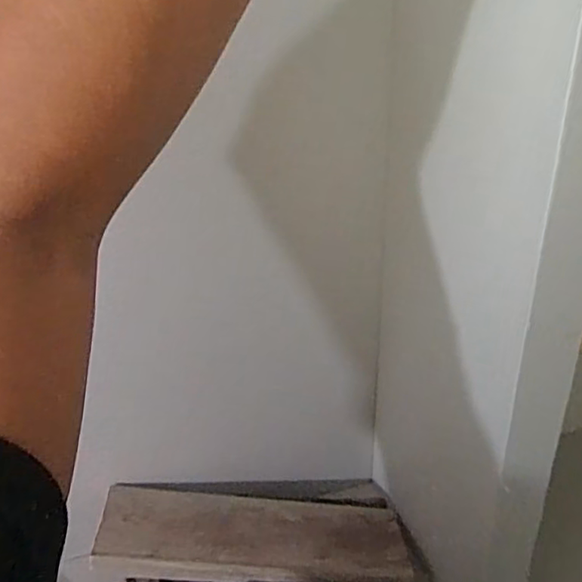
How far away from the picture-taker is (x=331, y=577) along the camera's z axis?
447mm

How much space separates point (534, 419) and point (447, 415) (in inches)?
3.55

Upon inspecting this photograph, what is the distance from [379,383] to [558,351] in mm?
222

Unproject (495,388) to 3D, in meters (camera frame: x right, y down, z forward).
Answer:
(0.118, 0.056, 0.343)

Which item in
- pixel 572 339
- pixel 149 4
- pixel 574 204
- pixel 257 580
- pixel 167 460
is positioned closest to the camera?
pixel 149 4

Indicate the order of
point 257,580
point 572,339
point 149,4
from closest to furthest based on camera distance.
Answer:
1. point 149,4
2. point 572,339
3. point 257,580

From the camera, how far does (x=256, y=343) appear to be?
0.496 meters

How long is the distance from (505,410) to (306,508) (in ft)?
0.756

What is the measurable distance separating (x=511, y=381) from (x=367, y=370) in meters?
0.201

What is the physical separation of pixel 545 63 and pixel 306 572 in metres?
0.374

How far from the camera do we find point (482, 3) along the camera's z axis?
1.000 ft

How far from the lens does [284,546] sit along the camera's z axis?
46.0 centimetres

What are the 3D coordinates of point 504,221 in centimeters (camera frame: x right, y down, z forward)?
(11.1, -3.6, 31.2)

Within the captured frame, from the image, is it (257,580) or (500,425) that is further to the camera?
(257,580)

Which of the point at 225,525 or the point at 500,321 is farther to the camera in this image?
the point at 225,525

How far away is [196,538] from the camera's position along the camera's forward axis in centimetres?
44.9

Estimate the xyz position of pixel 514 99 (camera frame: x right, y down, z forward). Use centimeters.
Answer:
(10.9, -9.3, 29.3)

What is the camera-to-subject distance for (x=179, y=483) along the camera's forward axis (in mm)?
505

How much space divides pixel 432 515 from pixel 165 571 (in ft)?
0.674

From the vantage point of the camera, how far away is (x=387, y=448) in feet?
1.768

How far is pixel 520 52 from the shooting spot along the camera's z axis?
11.16 inches

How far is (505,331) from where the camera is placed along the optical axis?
0.326 metres

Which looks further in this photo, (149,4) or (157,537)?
(157,537)
